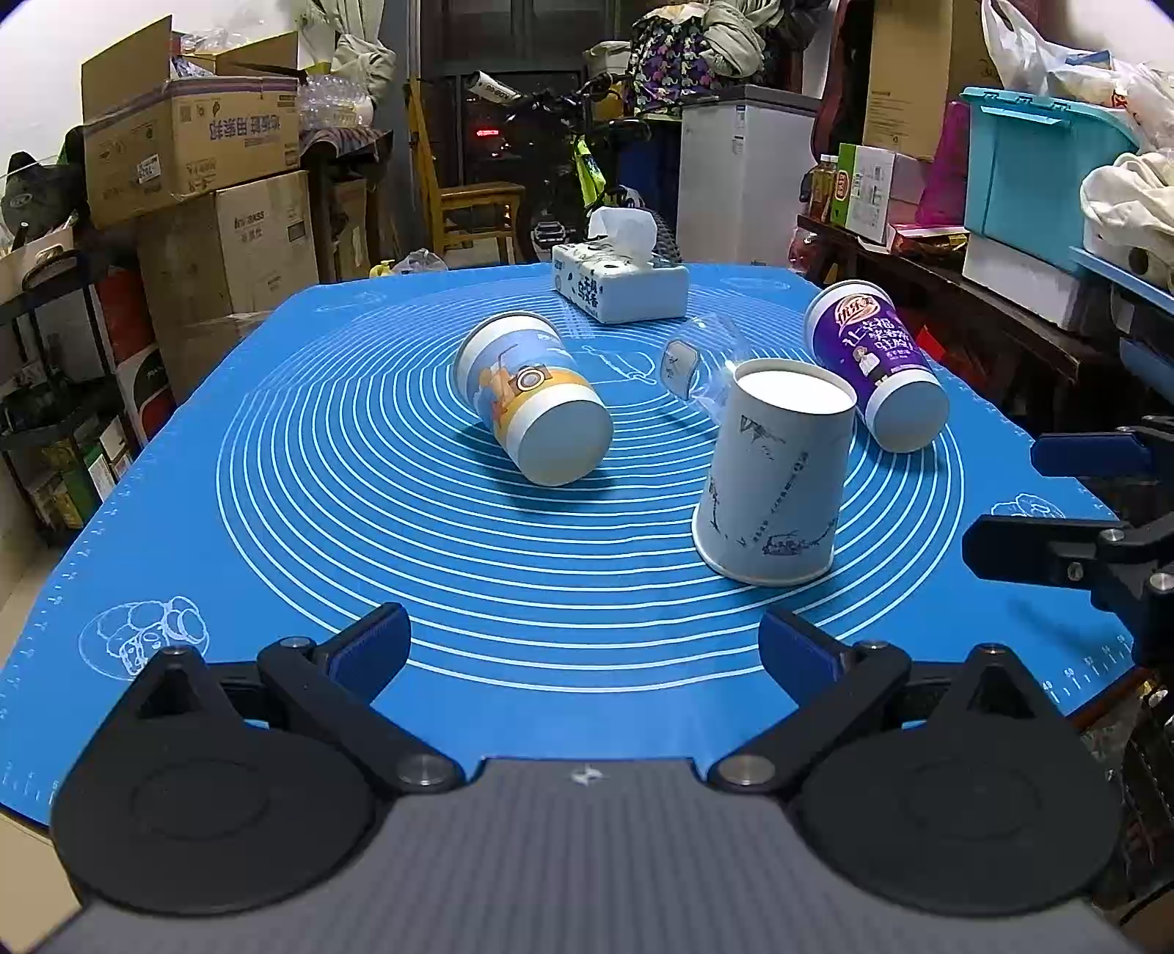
The span of the blue-and-orange cup seen at (531, 408) from edge to edge is 52 mm.
Between the purple cup seen at (877, 366) and the blue mat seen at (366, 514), the lens is nearest to the blue mat.
A string stretched from the blue mat to the tissue box seen at (624, 282) would measure 302 mm.
Judging by eye, the blue-and-orange cup seen at (531, 408) is 244 mm from the camera.
The estimated distance from the purple cup seen at (877, 366) to the blue-and-orange cup seen at (531, 408) is 206 mm.
